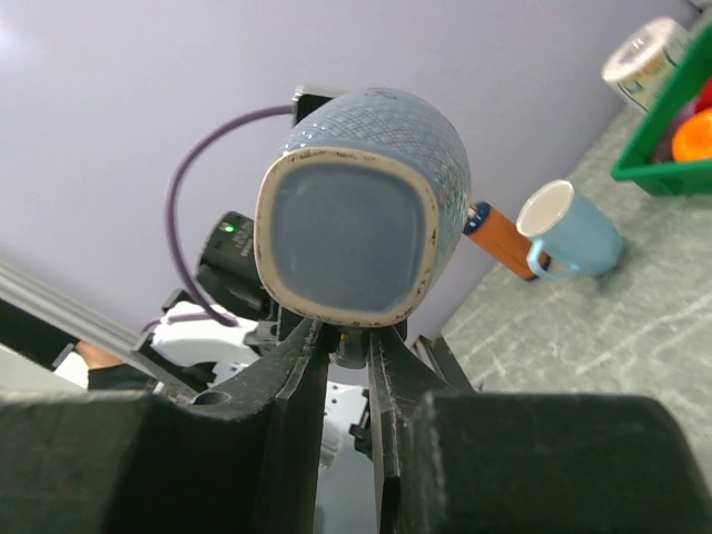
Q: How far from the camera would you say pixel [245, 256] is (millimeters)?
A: Estimated at 304 mm.
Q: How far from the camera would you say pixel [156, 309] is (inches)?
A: I'd estimate 30 in.
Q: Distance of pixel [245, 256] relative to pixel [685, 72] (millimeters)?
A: ~596 mm
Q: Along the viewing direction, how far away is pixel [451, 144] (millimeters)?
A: The camera is 118 mm from pixel [451, 144].
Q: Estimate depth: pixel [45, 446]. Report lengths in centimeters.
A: Estimated at 3 cm.
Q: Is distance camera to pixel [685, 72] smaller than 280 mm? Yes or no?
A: No.
